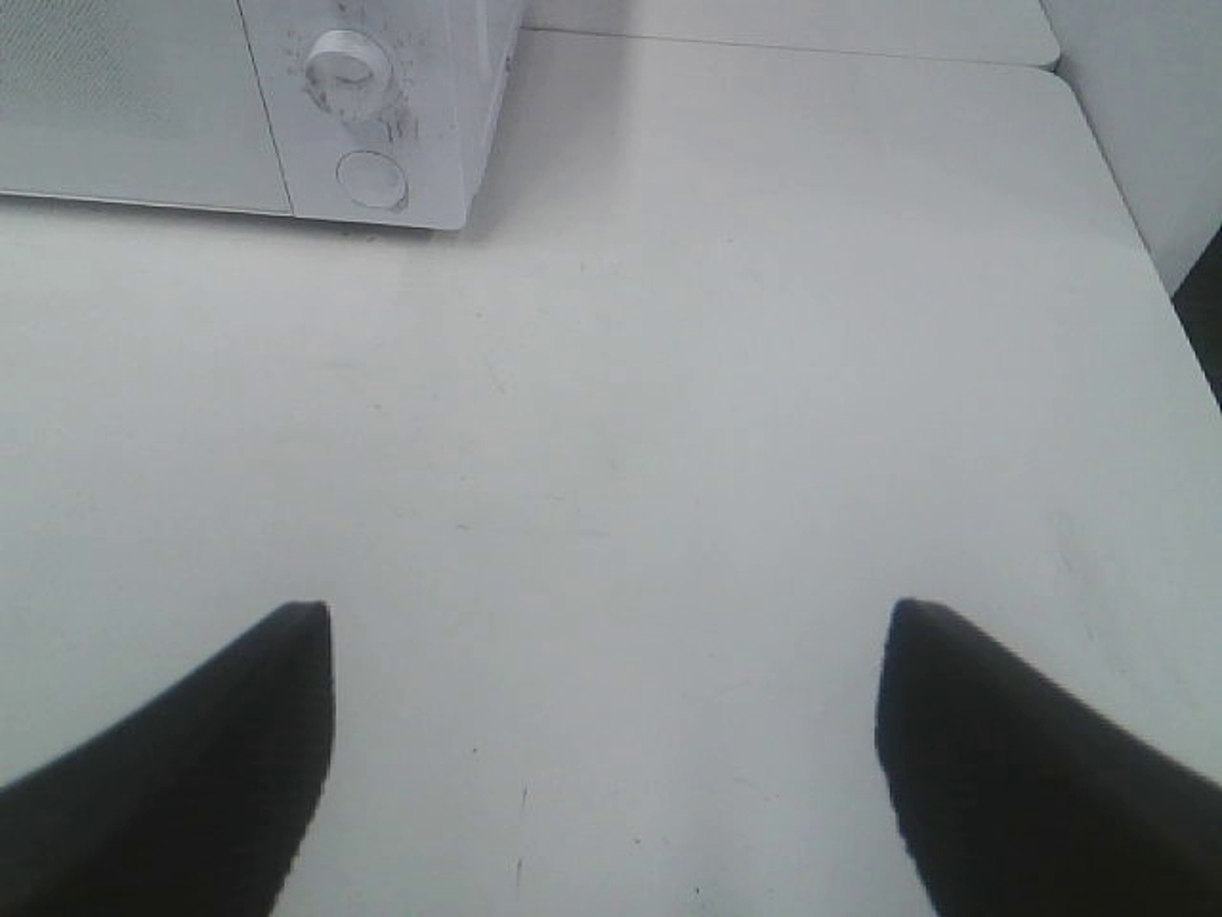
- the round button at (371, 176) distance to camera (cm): 49
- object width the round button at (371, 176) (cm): 4
